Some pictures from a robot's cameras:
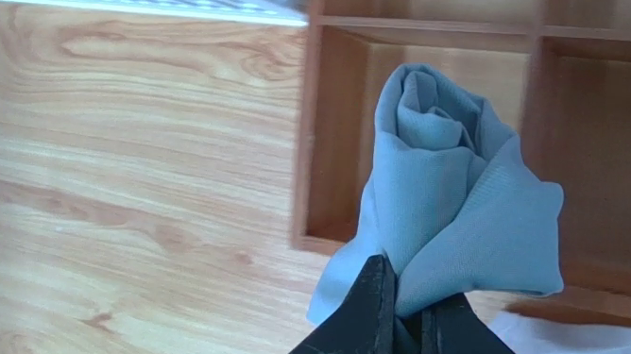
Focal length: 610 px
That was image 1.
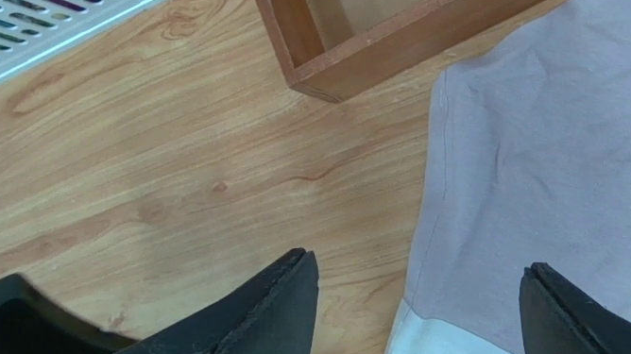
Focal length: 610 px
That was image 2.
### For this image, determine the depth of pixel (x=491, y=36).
Around 0.286 m

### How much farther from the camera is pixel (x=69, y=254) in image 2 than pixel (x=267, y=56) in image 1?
0.097 m

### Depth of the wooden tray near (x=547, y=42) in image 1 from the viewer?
Around 0.205 m

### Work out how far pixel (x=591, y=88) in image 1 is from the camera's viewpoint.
Around 0.228 m

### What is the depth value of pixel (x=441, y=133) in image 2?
Around 0.289 m

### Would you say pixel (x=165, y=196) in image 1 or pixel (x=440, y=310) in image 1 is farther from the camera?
Pixel (x=165, y=196) in image 1

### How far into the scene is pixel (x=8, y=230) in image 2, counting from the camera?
Around 0.430 m

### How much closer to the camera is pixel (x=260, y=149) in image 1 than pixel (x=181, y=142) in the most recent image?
0.056 m

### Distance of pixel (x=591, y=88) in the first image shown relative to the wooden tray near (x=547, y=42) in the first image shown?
Around 0.038 m

